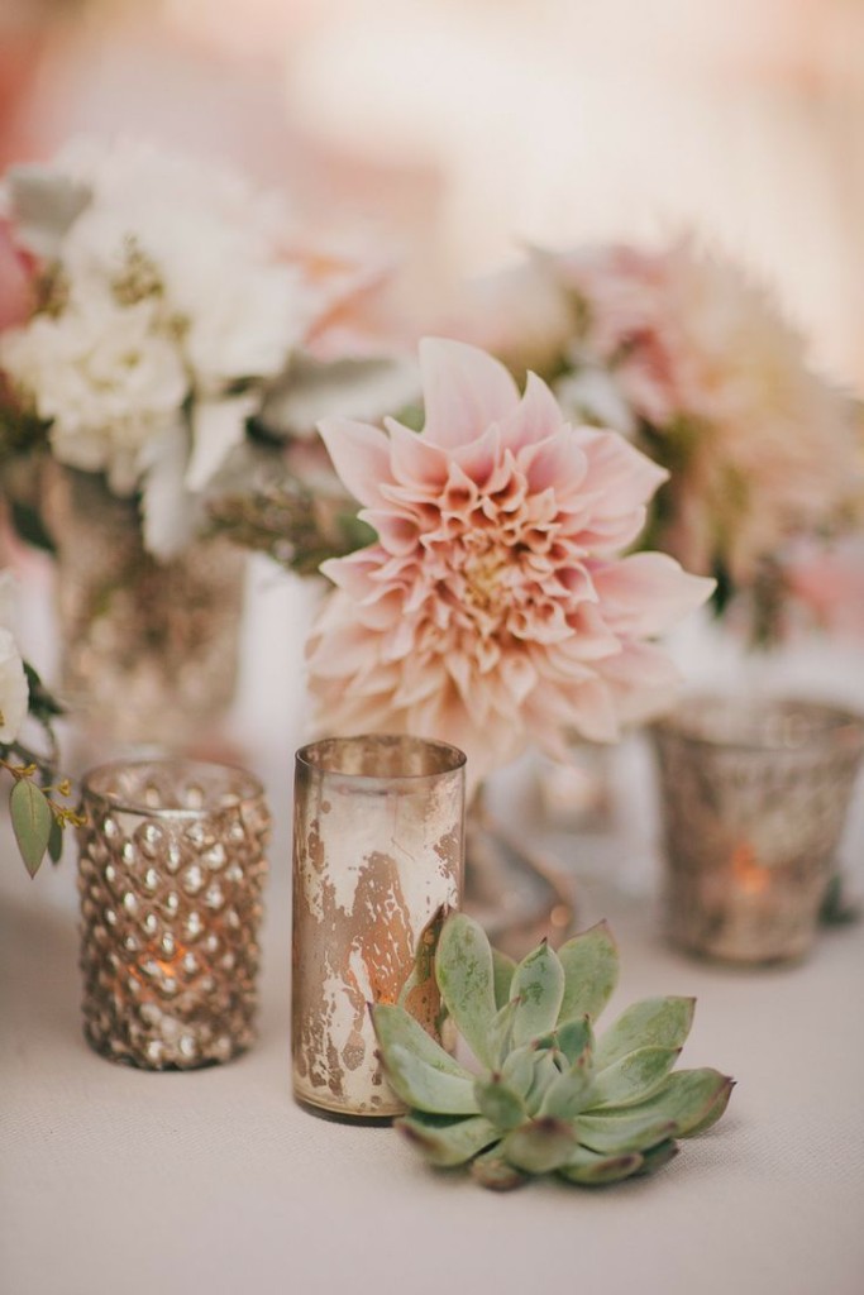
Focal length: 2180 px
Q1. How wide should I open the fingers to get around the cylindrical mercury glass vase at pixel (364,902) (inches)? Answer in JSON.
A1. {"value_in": 1.8}

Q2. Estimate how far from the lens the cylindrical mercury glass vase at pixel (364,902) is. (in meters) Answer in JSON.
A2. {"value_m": 0.600}

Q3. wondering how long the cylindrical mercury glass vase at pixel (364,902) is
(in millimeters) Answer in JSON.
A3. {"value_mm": 105}

